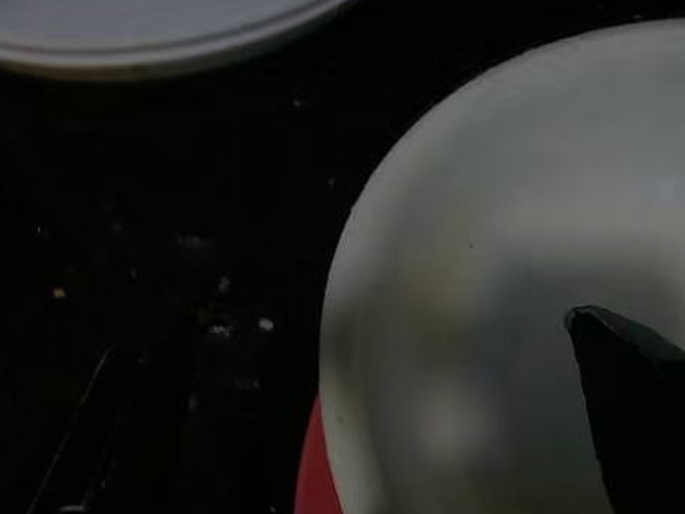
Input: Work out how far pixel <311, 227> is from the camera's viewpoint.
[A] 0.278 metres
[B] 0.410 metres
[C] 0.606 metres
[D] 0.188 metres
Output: D
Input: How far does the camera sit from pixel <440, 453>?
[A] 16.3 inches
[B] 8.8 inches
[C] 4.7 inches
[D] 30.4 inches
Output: C
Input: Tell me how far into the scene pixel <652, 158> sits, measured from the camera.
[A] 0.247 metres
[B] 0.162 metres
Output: B
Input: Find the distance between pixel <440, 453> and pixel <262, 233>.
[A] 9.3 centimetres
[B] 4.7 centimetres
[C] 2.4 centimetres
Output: A
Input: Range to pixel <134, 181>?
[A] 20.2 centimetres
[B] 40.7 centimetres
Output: A
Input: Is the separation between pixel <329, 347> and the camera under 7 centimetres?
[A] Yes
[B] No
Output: B
